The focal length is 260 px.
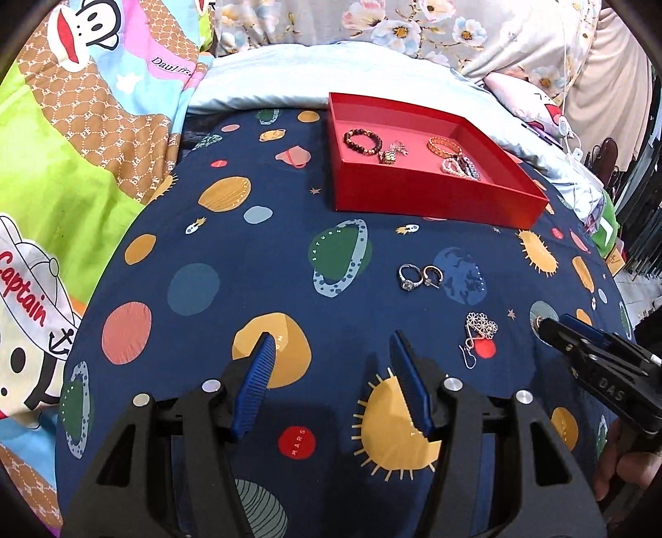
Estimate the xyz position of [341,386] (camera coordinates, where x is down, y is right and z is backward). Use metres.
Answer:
(0.066, 0.006, -0.132)

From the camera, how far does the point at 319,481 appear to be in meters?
0.097

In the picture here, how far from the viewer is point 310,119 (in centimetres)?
35.3

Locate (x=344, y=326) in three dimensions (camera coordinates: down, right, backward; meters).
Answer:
(0.036, 0.008, -0.155)

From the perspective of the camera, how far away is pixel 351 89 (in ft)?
1.275

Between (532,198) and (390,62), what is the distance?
3.036 ft

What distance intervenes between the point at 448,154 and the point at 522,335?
0.877 feet

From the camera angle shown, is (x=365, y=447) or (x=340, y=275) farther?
(x=340, y=275)

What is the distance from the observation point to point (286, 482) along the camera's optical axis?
0.095 meters

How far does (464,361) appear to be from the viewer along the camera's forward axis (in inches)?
5.72

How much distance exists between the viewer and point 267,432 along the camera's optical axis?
0.111m

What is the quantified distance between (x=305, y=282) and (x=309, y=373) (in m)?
0.062

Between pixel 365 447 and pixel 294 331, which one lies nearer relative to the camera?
pixel 365 447

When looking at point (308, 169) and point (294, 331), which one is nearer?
point (294, 331)

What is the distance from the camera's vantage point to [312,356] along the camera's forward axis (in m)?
0.141

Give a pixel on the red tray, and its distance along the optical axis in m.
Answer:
[435,199], 0.204 m

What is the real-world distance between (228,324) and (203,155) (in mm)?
239

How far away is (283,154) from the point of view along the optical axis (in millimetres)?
275
